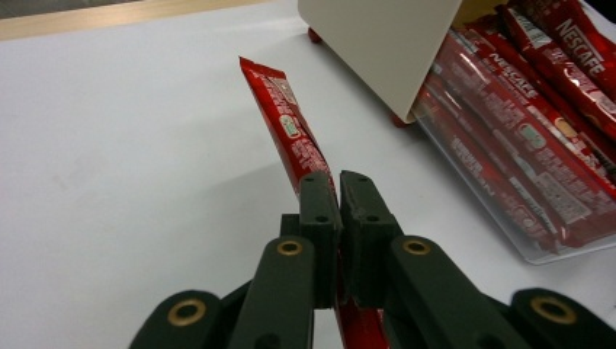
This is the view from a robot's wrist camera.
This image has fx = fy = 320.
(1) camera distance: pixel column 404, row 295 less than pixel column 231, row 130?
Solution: yep
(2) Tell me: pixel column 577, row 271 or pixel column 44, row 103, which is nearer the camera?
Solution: Pixel column 577, row 271 is closer.
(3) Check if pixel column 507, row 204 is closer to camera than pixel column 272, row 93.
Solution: nope
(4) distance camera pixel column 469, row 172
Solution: It's about 18 cm away.
